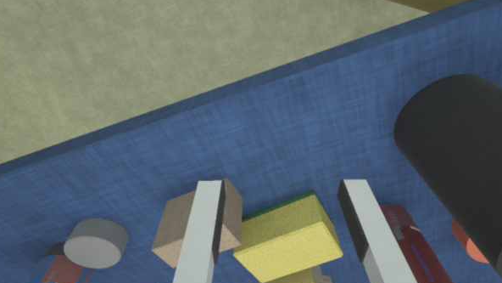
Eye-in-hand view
Moving forward 5 cm along where it's aimed, does the hand stay short of the sponge seen at x=287, y=237? True or false?

false

Moving forward 10 cm along where it's aimed, does the hand stay short of the cylinder seen at x=96, y=243? True or false?

false

Moving forward 8.4 cm along where it's aimed, does the hand stay short of the box seen at x=179, y=221? True or false?

false

Moving forward 20 cm along where it's aimed, does the hand stay short of pixel x=53, y=178? True or false?

false

Moving forward 2.4 cm along where it's aimed, does the hand stay short of the can seen at x=426, y=268? True or false?

false

Moving forward 4 cm along where it's aimed, does the hand stay short of pixel x=226, y=155? True or false?

true

